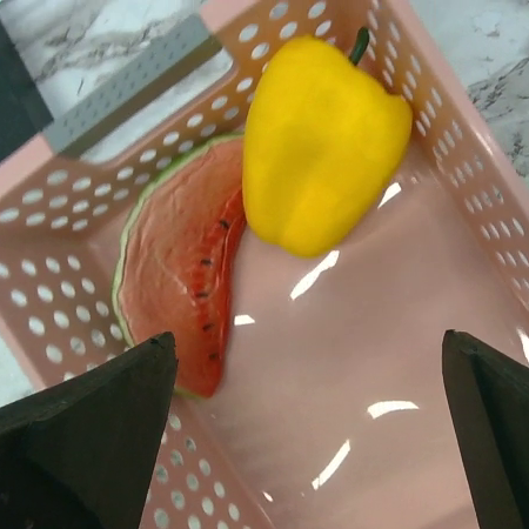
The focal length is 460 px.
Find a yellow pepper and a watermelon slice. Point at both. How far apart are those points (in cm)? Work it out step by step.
Yellow pepper: pixel (327, 134), depth ≈ 18.3 cm
Watermelon slice: pixel (186, 223), depth ≈ 23.4 cm
Offset across the image ≈ 7.7 cm
Depth offset = 23.4 − 18.3 = 5.1 cm
Straight-line distance = √(offset across the image² + depth offset²) = √(7.7² + 5.1²) = 9.2 cm
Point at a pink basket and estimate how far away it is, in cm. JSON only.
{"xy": [319, 459], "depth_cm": 26.6}
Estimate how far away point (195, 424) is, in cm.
26.9
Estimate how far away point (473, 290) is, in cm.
24.7
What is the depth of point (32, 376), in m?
0.19
